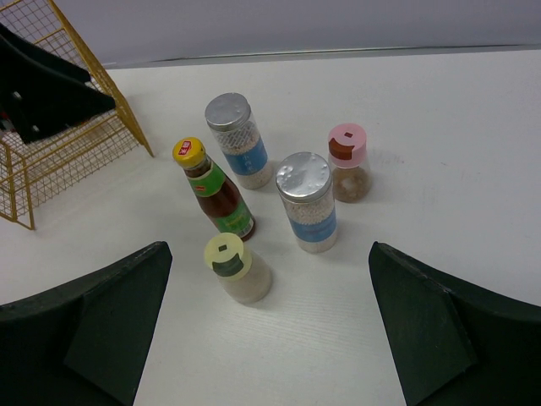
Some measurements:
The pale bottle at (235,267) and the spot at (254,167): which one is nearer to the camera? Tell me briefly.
The pale bottle at (235,267), by the look of it.
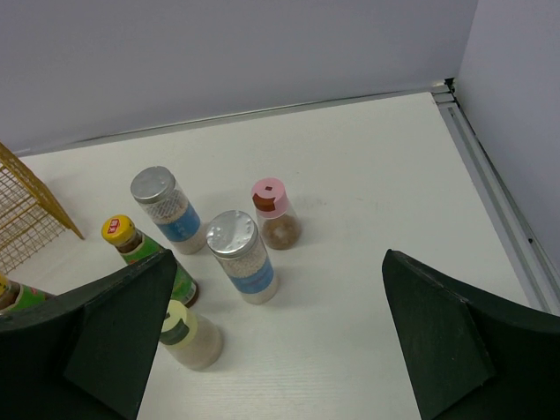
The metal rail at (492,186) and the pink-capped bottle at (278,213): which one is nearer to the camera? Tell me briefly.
The pink-capped bottle, by the look of it.
